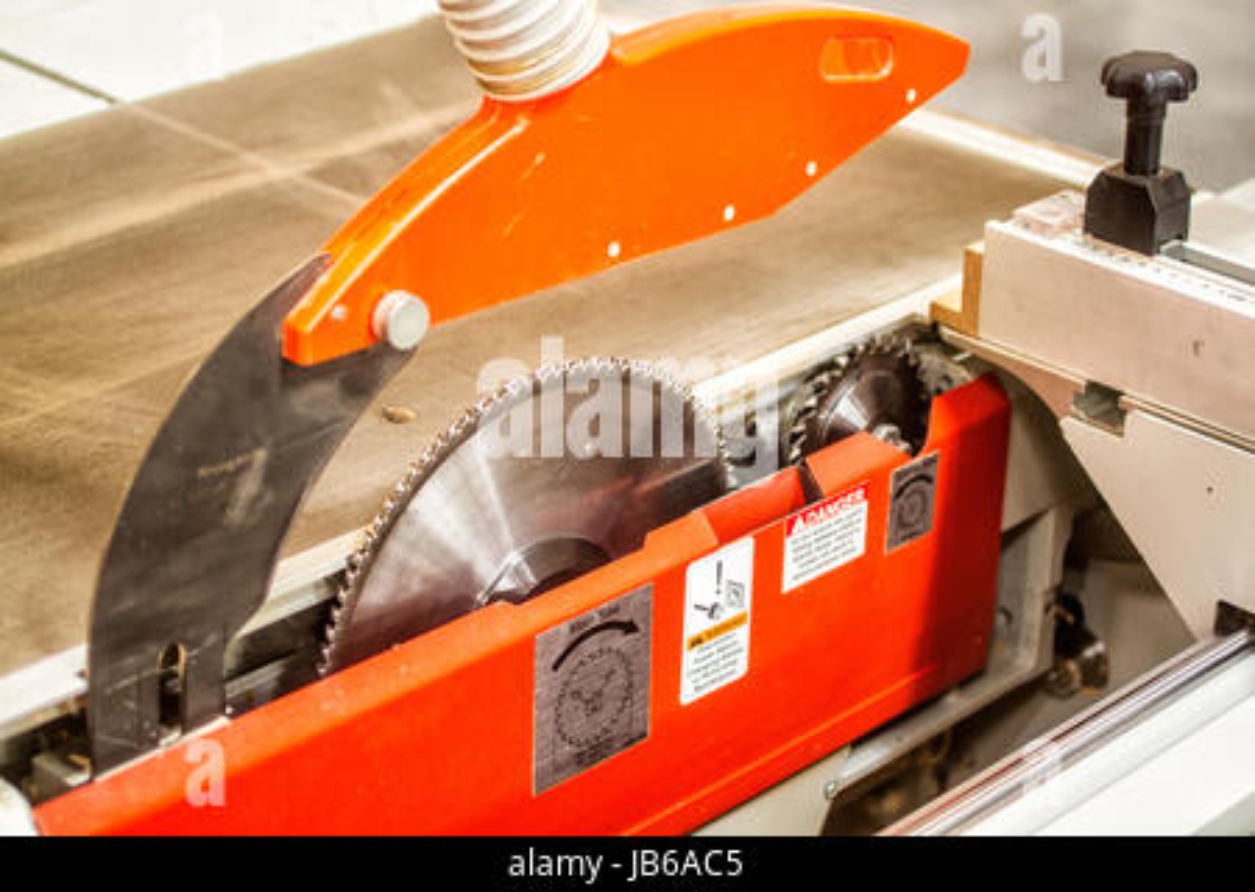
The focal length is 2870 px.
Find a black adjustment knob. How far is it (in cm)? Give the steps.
Pixel: (1142, 177)
Edges: (1133, 249), (1153, 54)
Size in pixels = √((1153 - 1133)² + (249 - 54)²) = 196 px
Actual size ≈ 12.3 cm
Depth = focal length × actual size / size in pixels = 2870 × 12.3 / 196 = 180.1 cm
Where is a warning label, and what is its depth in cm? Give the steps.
Pixel: (718, 620)
Edges: (704, 695), (732, 544)
Size in pixels = √((732 - 704)² + (695 - 544)²) = 154 px
Actual size ≈ 9.5 cm
Depth = focal length × actual size / size in pixels = 2870 × 9.5 / 154 = 177.0 cm
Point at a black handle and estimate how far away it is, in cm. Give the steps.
Pixel: (1147, 101)
Edges: (1139, 174), (1153, 54)
Size in pixels = √((1153 - 1139)² + (174 - 54)²) = 121 px
Actual size ≈ 7.4 cm
Depth = focal length × actual size / size in pixels = 2870 × 7.4 / 121 = 175.5 cm
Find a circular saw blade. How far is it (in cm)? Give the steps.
Pixel: (528, 500)
Edges: (327, 631), (693, 400)
Size in pixels = √((693 - 327)² + (631 - 400)²) = 433 px
Actual size ≈ 25.8 cm
Depth = focal length × actual size / size in pixels = 2870 × 25.8 / 433 = 171.0 cm
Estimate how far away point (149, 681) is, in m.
1.56
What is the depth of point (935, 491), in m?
1.91
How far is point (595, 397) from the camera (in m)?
1.72
